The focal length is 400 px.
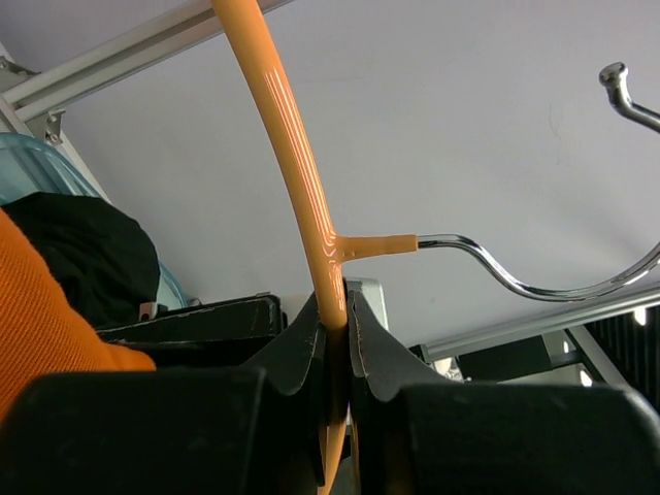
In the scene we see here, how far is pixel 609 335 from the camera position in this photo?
4054 mm

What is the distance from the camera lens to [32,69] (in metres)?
0.621

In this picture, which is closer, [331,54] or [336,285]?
[336,285]

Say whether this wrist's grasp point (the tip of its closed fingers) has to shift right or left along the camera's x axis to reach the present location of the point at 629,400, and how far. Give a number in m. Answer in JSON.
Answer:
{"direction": "right", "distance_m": 0.024}

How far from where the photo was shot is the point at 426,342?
897mm

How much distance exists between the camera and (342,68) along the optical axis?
61.9 cm

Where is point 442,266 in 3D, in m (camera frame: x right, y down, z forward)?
(0.212, 0.036, 0.796)

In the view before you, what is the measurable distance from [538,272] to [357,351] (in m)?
0.812

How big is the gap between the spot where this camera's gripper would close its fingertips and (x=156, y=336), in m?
0.115

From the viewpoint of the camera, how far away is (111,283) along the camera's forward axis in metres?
0.493

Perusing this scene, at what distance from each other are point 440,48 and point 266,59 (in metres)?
0.616

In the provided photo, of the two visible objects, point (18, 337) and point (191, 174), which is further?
point (191, 174)

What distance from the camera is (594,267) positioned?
0.784 meters

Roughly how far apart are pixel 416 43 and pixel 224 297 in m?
0.597

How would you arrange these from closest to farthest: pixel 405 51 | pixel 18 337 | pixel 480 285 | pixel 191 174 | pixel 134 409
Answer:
pixel 134 409, pixel 18 337, pixel 405 51, pixel 191 174, pixel 480 285

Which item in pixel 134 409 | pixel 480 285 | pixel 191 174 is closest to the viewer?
pixel 134 409

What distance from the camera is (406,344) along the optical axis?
90.6 cm

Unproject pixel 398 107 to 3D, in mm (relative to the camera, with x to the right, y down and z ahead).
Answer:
(102, -226, 646)

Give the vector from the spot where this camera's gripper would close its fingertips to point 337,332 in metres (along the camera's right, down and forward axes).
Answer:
(0.000, 0.003, -0.045)

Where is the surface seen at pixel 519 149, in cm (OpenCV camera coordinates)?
(30.9, -16.6, 67.2)

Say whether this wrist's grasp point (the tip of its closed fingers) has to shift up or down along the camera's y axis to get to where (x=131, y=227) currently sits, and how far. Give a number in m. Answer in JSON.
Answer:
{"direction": "up", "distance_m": 0.048}

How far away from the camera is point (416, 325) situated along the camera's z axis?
0.872 metres

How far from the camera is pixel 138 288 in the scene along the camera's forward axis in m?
0.532

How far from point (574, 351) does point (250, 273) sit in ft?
14.725

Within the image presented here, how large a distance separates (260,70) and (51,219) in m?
0.524

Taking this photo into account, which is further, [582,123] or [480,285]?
[480,285]

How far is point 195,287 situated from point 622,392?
866mm
